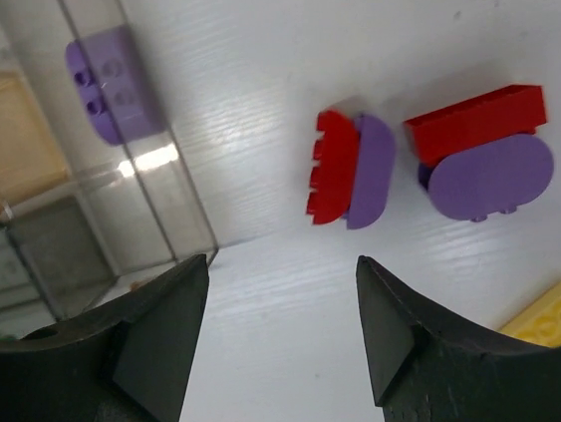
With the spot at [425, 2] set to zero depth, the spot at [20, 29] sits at 3.3 cm.
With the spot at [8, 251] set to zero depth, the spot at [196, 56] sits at -6.0 cm.
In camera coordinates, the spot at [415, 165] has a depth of 23.3 cm.
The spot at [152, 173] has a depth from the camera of 25.7 cm.
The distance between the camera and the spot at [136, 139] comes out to 24.9 cm.
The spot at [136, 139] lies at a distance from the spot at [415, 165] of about 17.4 cm.
